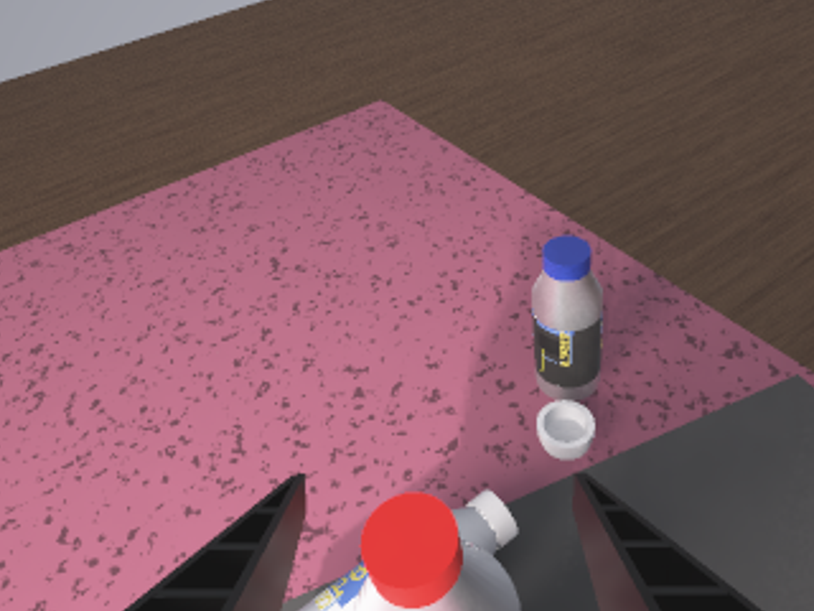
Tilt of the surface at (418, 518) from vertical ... 90 deg
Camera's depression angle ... 42 deg
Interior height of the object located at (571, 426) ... 13 mm
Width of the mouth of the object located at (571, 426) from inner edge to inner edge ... 29 mm
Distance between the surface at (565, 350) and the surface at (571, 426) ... 55 mm
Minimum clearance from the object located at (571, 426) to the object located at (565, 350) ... 12 mm
